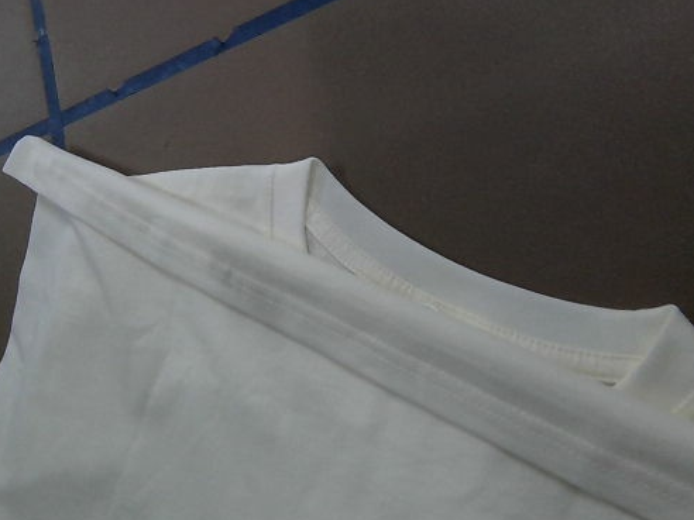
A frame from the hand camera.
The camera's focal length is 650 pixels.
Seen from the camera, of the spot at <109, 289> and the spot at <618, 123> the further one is the spot at <109, 289>.
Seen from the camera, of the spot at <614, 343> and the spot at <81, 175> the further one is the spot at <81, 175>.
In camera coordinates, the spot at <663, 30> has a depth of 26 cm.
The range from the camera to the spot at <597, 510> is 26 cm.
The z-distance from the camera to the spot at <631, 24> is 26 cm.
